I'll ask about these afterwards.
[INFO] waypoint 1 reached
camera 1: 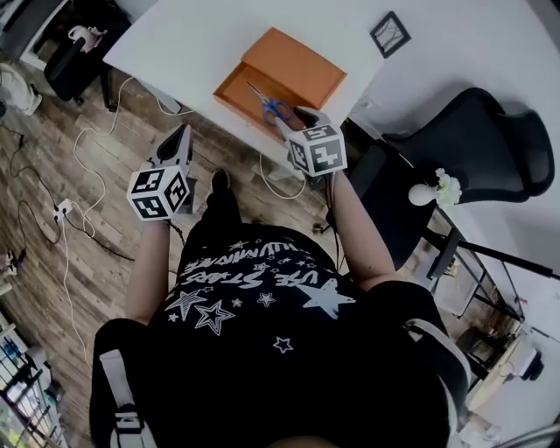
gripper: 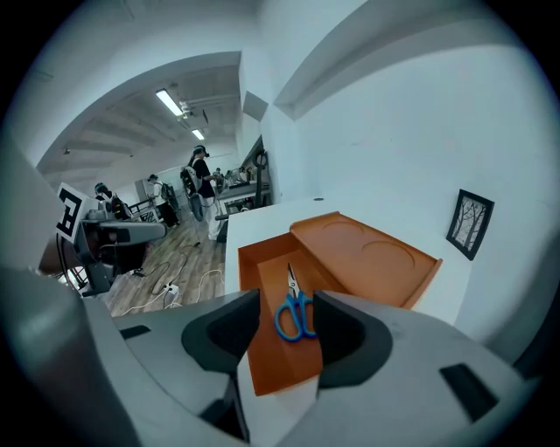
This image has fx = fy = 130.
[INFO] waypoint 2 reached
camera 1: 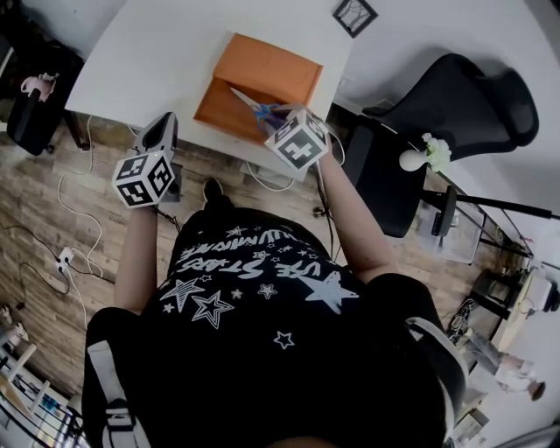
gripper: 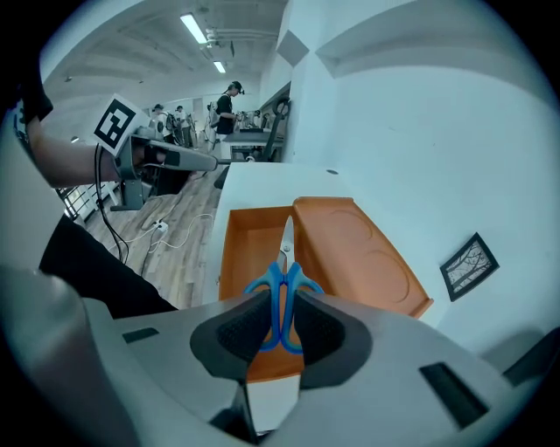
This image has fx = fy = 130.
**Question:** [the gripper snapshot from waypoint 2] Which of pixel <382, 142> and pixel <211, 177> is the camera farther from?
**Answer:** It would be pixel <211, 177>.

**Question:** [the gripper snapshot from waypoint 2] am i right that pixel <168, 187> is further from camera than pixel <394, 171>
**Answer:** No

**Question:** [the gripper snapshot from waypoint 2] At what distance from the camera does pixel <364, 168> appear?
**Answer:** Approximately 623 mm.

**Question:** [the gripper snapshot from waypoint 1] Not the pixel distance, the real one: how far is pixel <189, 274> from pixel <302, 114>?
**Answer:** Looks like 2323 mm.

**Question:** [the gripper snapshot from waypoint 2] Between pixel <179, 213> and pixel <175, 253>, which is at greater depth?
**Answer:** Pixel <179, 213> is further away.

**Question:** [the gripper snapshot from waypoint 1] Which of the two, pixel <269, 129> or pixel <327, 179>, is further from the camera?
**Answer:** I'd go with pixel <269, 129>.

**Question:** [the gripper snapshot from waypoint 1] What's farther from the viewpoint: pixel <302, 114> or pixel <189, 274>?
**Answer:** Pixel <189, 274>, by depth.

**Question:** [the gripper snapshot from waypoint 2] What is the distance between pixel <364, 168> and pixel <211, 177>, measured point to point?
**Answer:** Approximately 2748 mm.

